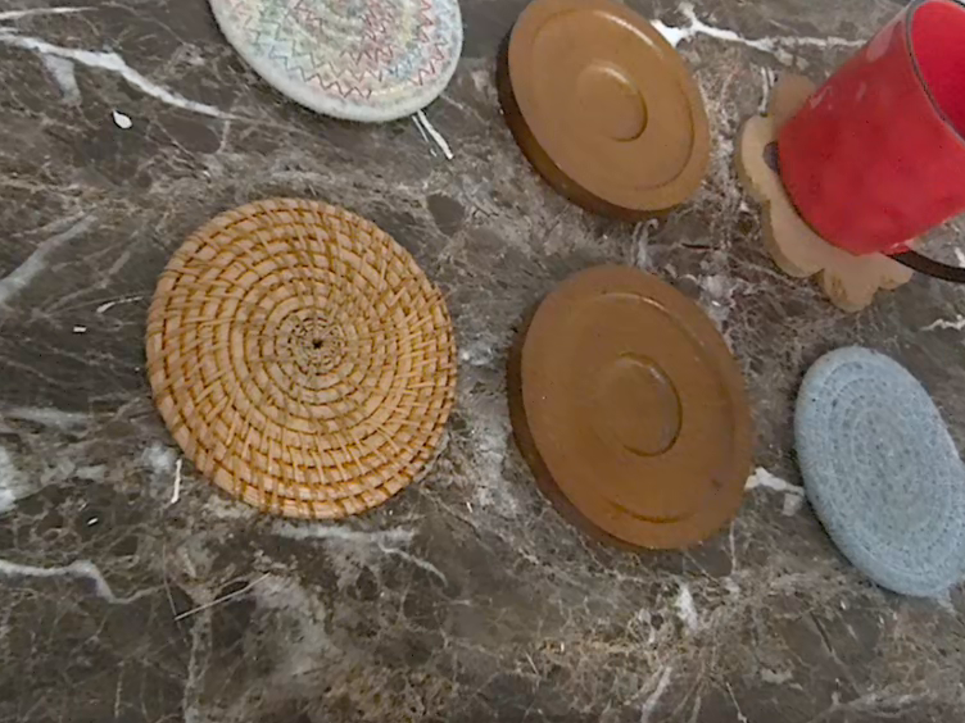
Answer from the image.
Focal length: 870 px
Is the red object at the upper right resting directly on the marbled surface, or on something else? It is resting on a tan piece with a scalloped edge.
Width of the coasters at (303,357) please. About 10.4 centimetres
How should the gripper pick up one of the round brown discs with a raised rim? The gripper should grasp the disc by opposite sides of its outer edge and lift it gently while keeping it level.
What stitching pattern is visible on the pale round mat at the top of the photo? The mat bears zigzag stitching in several colours.
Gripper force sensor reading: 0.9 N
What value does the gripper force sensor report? 0.9 N
